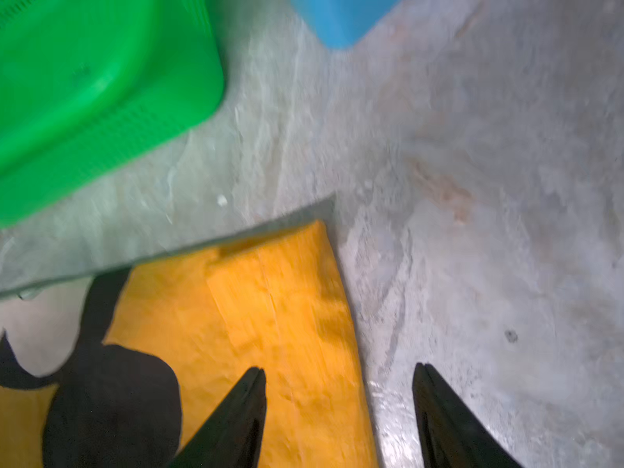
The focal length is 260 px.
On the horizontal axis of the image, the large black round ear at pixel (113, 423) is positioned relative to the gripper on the left.
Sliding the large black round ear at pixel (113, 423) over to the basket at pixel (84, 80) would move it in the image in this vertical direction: up.
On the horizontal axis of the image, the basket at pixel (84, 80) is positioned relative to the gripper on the left.
